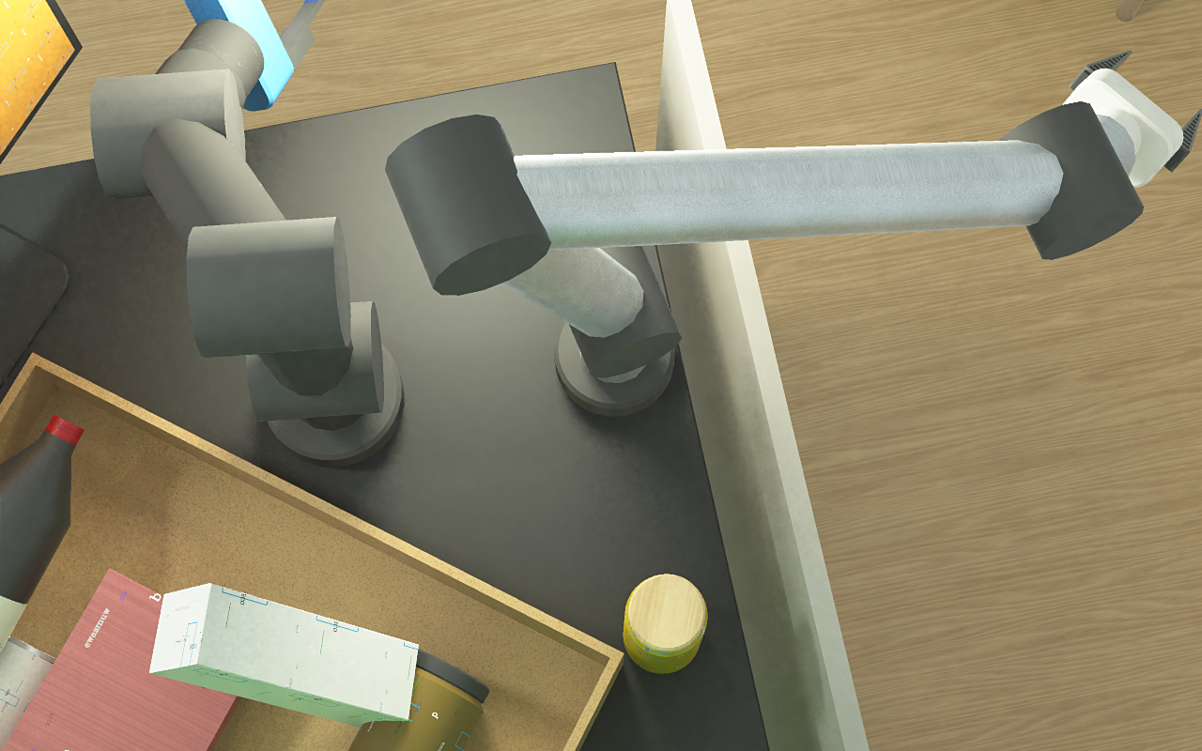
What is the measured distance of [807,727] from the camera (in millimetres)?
1833

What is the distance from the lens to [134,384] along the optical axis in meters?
1.813

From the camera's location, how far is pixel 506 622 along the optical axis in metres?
1.749

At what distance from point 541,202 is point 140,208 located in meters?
0.693

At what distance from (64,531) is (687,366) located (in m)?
0.847

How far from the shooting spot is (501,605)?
67.02 inches

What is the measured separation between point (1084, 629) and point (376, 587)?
128.0 centimetres

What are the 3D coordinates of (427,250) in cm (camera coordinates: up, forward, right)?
(8.4, 128.4, -11.6)

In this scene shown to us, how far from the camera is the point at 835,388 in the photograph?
277.2 cm

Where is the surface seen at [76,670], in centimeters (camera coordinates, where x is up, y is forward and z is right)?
(-25.4, 165.9, -45.2)

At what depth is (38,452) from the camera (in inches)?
65.60

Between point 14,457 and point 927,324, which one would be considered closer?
point 14,457

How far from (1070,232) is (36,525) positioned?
2.918ft

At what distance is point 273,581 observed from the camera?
1759 millimetres

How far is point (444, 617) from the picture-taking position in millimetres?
1750

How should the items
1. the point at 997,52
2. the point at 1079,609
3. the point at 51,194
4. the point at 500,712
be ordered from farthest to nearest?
1. the point at 997,52
2. the point at 1079,609
3. the point at 51,194
4. the point at 500,712
